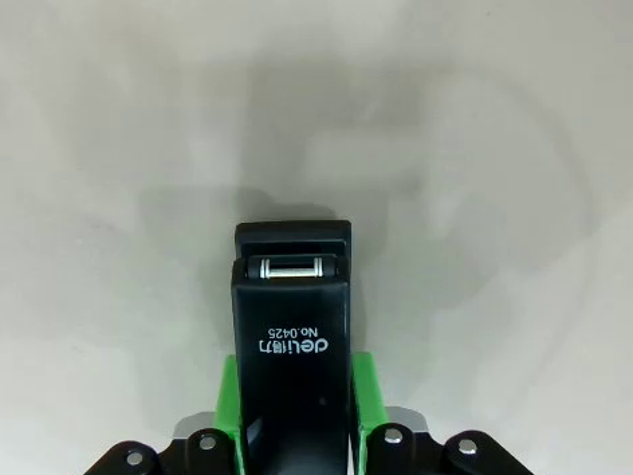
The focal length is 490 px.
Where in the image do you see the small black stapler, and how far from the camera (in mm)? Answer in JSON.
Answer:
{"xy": [293, 357], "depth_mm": 113}

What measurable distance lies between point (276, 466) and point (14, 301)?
113 millimetres

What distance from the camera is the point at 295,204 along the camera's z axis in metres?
0.140

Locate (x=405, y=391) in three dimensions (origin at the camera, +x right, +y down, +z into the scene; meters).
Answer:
(0.034, 0.057, 0.174)

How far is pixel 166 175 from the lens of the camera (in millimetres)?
135

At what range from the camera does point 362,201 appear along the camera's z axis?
14.0 cm

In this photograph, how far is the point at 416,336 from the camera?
16.3 cm

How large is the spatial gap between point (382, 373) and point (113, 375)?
101mm

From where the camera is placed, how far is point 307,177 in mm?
137

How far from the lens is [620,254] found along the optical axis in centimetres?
15.0

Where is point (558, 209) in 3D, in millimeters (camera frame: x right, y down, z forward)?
(77, -9, 142)

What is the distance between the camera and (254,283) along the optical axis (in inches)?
4.30

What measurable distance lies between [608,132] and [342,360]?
0.106m

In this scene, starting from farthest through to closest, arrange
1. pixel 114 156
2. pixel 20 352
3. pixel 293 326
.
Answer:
pixel 20 352
pixel 114 156
pixel 293 326

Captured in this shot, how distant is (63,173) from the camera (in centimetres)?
13.4

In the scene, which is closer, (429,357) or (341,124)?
(341,124)

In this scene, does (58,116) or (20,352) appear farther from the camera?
(20,352)

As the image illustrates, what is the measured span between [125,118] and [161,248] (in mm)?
42
